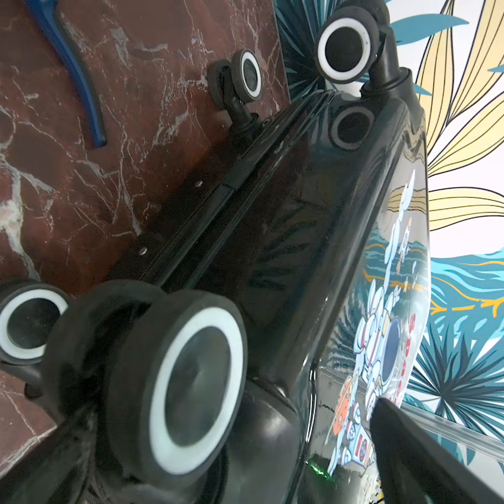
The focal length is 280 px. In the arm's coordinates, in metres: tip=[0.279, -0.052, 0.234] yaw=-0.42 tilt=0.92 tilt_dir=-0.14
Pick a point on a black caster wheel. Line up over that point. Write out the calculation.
Black caster wheel: pixel (16, 310)
Going straight down, the gripper lands at: (41, 285)
Error right in the image ≈ -0.017 m
Error up in the image ≈ -0.012 m
Image right, in the arm's axes = (cos(yaw), sin(yaw)) = (cos(-0.42), sin(-0.42)) = (0.913, -0.408)
Image up, in the arm's axes = (-sin(yaw), cos(yaw)) = (0.408, 0.913)
Move = error right · image right + error up · image up = -0.017 · (0.913, -0.408) + (-0.012) · (0.408, 0.913) = (-0.020, -0.004) m
New position = tip + move = (0.279, -0.052) + (-0.020, -0.004) = (0.259, -0.056) m
Distance to move = √((-0.020)² + (-0.004)²) = 0.02040 m
Lined up already (within 0.02 m)? 0.02040 ≥ 0.02, so no
